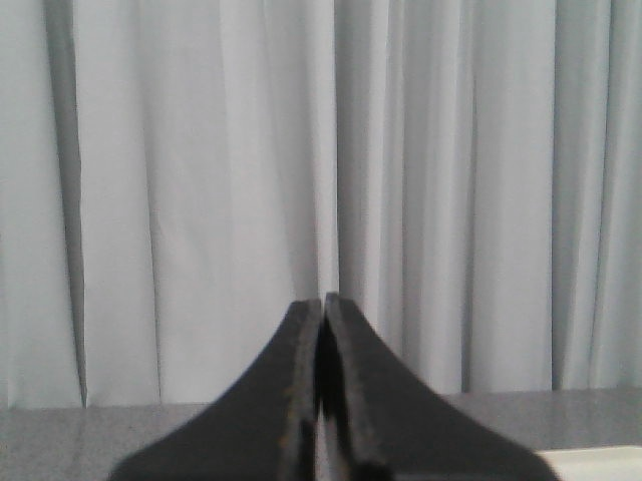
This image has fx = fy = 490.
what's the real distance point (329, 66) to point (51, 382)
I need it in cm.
About 52.8cm.
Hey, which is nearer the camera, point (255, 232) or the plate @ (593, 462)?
The plate @ (593, 462).
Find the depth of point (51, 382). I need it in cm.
About 60.4cm.
